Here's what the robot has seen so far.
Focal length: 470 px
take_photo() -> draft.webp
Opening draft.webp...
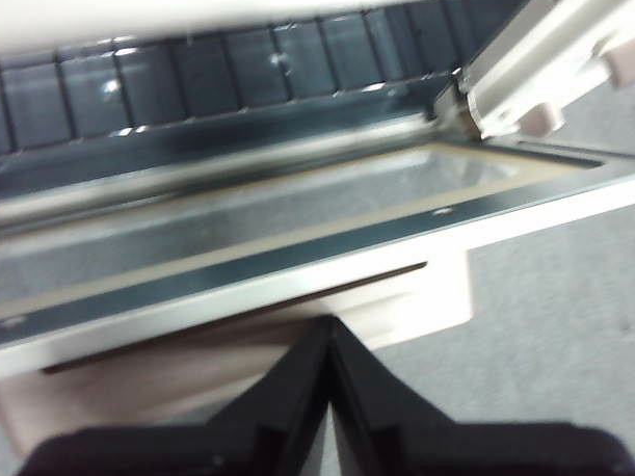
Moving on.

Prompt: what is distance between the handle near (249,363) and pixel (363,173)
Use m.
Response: 0.120 meters

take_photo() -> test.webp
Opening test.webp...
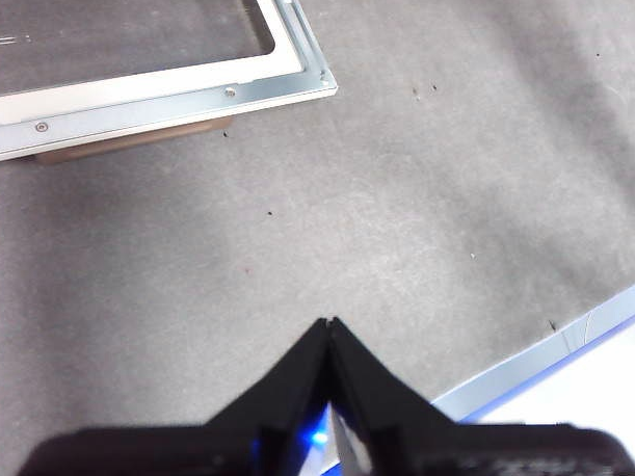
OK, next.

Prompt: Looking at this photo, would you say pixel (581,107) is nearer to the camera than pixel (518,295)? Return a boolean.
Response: false

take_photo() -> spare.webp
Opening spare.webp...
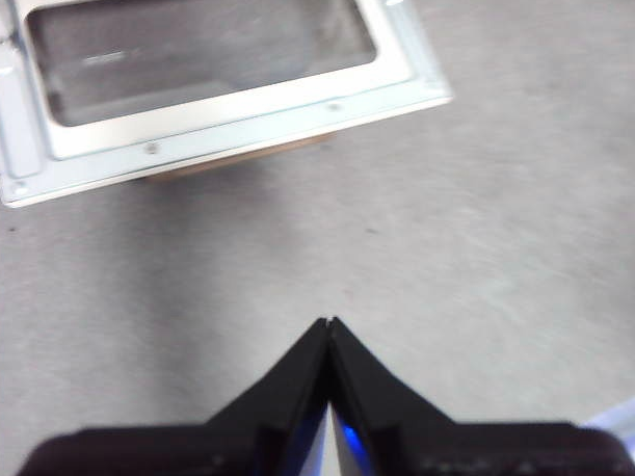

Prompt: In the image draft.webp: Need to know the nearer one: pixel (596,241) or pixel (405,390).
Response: pixel (405,390)

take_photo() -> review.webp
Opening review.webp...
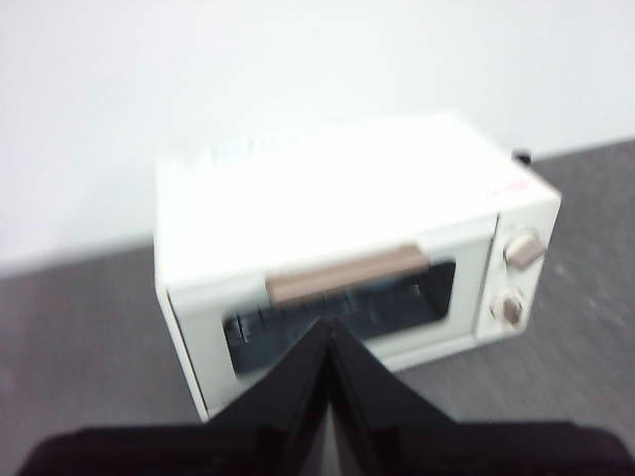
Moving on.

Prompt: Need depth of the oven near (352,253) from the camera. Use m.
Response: 0.393 meters

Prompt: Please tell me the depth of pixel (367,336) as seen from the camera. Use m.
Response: 0.475 meters

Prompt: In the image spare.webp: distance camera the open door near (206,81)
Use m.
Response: 0.363 meters

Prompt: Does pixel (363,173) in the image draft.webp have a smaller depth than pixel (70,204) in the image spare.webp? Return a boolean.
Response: true

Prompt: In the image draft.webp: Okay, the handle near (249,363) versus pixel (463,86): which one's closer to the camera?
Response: the handle near (249,363)

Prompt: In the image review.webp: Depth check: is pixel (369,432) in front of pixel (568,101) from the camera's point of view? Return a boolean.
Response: true

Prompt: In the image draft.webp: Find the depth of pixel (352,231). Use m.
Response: 0.132 meters

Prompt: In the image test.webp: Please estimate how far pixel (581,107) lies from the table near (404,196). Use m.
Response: 0.265 meters

